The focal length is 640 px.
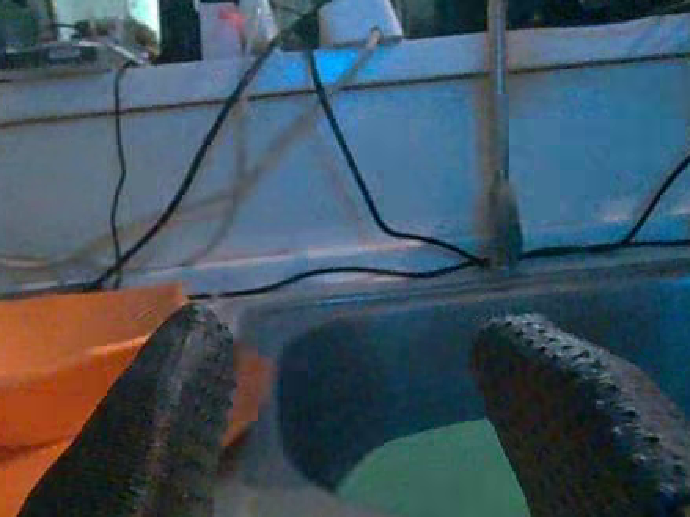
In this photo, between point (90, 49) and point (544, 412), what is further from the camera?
point (90, 49)

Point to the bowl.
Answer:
(25, 359)

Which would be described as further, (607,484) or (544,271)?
(544,271)

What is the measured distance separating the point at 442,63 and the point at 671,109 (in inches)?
9.86

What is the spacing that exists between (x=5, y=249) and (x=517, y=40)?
1.847 ft

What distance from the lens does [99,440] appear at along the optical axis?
69 millimetres

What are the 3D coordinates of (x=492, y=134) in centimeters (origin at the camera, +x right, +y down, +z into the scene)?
(14.7, -12.3, 65.1)

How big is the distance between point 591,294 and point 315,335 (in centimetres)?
26.9

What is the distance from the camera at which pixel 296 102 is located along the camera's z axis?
0.642 meters

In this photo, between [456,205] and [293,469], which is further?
[456,205]

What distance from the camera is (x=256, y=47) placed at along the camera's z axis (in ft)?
2.097

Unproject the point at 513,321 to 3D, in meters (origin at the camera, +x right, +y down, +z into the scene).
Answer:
(0.027, 0.010, 0.104)

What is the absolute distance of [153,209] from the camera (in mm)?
645

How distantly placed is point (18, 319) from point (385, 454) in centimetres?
31.2

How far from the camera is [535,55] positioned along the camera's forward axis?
64.8 centimetres

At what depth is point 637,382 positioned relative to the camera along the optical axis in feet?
0.260

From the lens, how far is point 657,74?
2.214 feet

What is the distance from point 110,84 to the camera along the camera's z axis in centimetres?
60.9

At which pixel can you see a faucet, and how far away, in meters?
[500,93], 0.622 meters
